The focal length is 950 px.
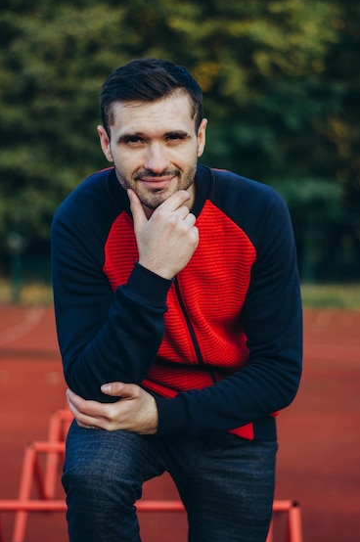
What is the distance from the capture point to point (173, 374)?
290 centimetres

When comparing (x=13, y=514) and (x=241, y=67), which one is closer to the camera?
(x=13, y=514)

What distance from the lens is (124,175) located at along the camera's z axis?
9.15 feet

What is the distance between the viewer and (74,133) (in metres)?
20.1

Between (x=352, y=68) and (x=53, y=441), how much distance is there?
20.1 metres

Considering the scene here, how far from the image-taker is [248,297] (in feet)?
9.40

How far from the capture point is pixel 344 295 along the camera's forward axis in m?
19.4

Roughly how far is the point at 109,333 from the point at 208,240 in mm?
452

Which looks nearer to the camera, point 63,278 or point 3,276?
point 63,278

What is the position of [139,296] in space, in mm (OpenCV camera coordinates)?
(-109, 70, 2560)

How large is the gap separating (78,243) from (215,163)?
18443 mm

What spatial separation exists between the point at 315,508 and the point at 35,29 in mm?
15997

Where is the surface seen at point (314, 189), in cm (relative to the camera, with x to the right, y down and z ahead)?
(293, -178, 2073)

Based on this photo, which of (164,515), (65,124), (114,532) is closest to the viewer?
(114,532)

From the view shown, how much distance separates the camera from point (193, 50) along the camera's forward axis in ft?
68.3

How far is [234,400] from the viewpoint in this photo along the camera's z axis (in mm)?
2760

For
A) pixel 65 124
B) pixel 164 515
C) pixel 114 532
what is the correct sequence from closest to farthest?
pixel 114 532 < pixel 164 515 < pixel 65 124

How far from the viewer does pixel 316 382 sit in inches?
371

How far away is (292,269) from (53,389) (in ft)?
20.6

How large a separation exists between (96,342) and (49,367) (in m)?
8.16

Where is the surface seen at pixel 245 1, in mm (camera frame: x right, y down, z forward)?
(1450, -6008, 21208)

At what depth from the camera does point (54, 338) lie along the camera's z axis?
13998 millimetres
